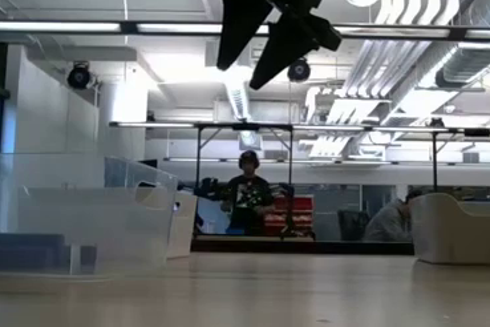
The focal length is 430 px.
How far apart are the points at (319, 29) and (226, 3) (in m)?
0.123
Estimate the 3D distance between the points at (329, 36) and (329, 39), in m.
0.003
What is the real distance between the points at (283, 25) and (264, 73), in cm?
5.6
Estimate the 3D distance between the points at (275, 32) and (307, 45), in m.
0.040
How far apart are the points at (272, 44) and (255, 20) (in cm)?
7.2
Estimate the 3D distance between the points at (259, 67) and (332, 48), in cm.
8.2
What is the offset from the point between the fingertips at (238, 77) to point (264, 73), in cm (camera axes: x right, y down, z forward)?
2.6, -0.7, 1.3
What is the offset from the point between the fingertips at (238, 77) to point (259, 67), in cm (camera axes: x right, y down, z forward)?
2.1, -1.6, 1.9
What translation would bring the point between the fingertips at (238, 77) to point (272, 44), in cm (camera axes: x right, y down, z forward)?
3.4, -3.9, 1.8
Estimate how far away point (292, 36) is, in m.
0.439
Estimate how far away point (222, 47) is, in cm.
40.3
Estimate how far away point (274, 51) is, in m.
0.446
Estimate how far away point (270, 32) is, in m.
0.455
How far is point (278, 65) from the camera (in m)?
0.438
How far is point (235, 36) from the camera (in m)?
0.390
